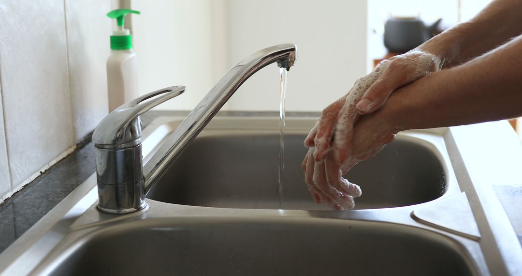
How far does the camera sit from the soap dispenser bottle seen at (122, 63), in feet? Tell me briefly.

Somewhere near 4.9 ft.

Give me a length estimate for the soap dispenser bottle seen at (122, 63). In feet, please. Tell me briefly.

Roughly 0.6 ft at its longest.

Tell me how long the green pump nozzle is, end to end. In feet, please. Tell me briefly.

0.2 ft.

What's the distance to the green pump nozzle from the camera position, in feet? Tell me briefly.

The green pump nozzle sits about 4.9 ft away.

